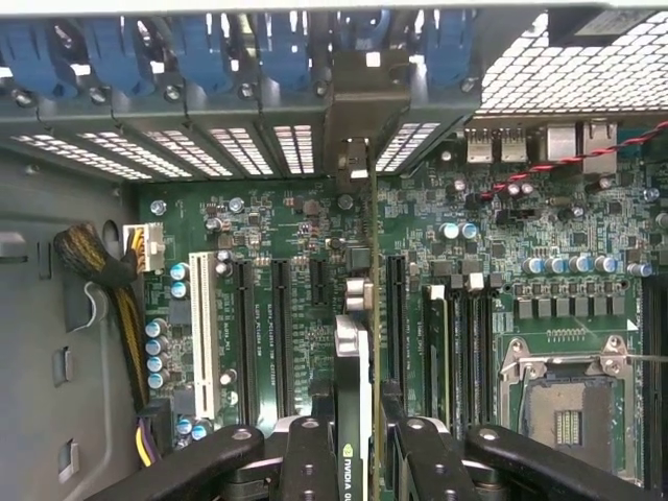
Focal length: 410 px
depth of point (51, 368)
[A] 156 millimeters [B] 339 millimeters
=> [A]
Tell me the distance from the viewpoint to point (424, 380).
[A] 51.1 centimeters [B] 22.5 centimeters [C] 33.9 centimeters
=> [B]
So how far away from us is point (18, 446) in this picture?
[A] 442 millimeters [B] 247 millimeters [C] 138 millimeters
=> [C]
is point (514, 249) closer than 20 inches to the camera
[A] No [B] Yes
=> [B]
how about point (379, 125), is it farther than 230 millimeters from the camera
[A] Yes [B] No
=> [B]
